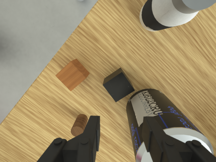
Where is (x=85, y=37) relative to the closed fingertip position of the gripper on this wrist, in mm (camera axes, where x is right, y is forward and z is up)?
(-46, 92, 103)

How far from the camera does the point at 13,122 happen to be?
0.25m

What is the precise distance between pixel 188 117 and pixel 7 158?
0.38 meters

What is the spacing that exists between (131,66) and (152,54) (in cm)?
3.7

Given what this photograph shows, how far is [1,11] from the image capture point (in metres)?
0.88

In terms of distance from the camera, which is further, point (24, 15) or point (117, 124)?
point (24, 15)

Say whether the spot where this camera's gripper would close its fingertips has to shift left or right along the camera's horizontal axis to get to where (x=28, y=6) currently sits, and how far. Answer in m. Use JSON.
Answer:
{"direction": "left", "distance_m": 0.549}

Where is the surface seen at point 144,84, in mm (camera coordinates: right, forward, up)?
(61, 215, -5)

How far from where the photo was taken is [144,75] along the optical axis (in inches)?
8.29

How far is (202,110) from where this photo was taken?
225mm

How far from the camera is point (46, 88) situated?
22.4 cm

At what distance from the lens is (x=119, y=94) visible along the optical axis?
186mm

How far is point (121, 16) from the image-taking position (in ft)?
0.61

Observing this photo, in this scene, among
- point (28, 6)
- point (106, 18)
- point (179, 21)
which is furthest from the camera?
point (28, 6)

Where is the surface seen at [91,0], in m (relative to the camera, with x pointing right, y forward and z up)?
(-0.109, 0.838, 0.524)

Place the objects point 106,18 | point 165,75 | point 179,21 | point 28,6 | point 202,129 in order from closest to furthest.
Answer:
1. point 179,21
2. point 106,18
3. point 165,75
4. point 202,129
5. point 28,6

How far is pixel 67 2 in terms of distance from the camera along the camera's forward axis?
0.85 m

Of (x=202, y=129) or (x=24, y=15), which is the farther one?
(x=24, y=15)

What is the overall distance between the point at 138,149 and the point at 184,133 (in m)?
0.04

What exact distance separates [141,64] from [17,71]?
1.10 meters

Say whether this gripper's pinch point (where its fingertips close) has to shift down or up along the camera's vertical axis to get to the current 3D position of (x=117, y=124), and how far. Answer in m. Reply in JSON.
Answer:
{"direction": "down", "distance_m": 0.045}

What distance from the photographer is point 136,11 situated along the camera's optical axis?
7.24 inches

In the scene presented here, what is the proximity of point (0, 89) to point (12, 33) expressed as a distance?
475mm

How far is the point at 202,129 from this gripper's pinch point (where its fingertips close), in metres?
0.22

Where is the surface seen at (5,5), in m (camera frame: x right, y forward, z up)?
(-0.696, 0.867, 0.508)

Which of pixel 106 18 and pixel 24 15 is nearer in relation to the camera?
pixel 106 18

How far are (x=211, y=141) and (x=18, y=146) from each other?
384 mm
